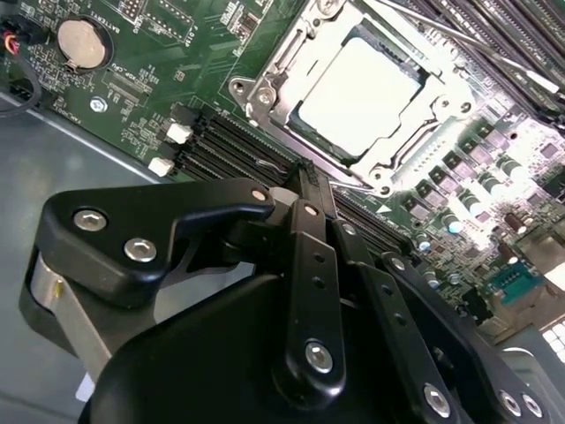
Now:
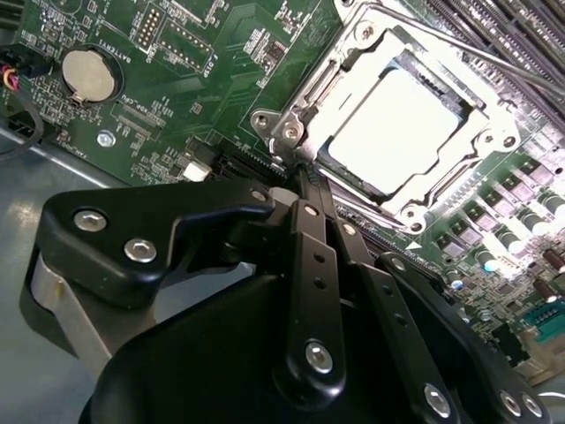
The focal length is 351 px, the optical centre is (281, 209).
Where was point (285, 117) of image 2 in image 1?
[259, 83]
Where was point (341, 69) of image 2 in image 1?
[307, 37]
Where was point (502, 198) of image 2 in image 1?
[462, 161]
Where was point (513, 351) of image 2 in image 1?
[479, 311]
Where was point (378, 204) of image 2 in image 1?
[347, 167]
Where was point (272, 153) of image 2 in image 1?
[248, 117]
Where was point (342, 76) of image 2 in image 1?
[309, 44]
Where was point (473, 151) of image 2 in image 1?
[433, 116]
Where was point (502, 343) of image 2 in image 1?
[470, 305]
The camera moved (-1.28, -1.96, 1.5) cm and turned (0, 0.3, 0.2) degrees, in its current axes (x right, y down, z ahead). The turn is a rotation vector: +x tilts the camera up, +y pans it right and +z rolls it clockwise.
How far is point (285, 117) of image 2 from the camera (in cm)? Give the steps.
Match in image 1: (259, 83)
Lens distortion: small
With the camera's turn undone = (259, 83) rotated by (0, -0.3, -0.2) degrees = (257, 83)
Disparity in y = 83 - 117 = -34 px
Pixels from centre = 83 - 209 = -126 px
Depth = (focal length * move down - pixels from centre * move ahead) / disparity = (351 * (-1.96) - (-126) * 1.5) / (-34) = (-687.96 - (-189)) / (-34) = -498.96 / (-34) = 14.7 cm
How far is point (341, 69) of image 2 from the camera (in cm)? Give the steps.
Match in image 1: (307, 37)
Lens distortion: small
With the camera's turn undone = (307, 37) rotated by (0, -0.3, -0.2) degrees = (305, 37)
Disparity in x = 305 - 341 = -36 px
Pixels from centre = 305 - 281 = 24 px
Depth = (focal length * move right - pixels from centre * move ahead) / disparity = (351 * (-1.28) - 24 * 1.5) / (-36) = (-449.28 - 36) / (-36) = -485.28 / (-36) = 13.5 cm
